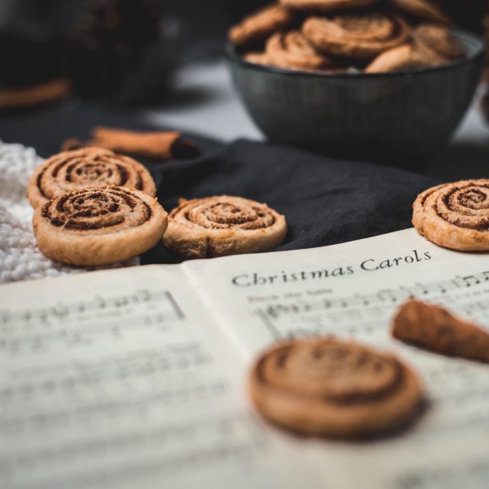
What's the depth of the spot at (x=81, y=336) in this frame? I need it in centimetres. 37.3 cm
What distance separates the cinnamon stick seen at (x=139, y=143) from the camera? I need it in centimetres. 52.0 cm
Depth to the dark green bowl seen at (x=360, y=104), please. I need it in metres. 0.509 m
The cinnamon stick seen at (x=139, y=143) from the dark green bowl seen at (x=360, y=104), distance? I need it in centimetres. 11.3 cm
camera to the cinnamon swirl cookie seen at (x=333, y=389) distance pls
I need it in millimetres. 335 mm
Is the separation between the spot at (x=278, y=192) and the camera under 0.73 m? yep
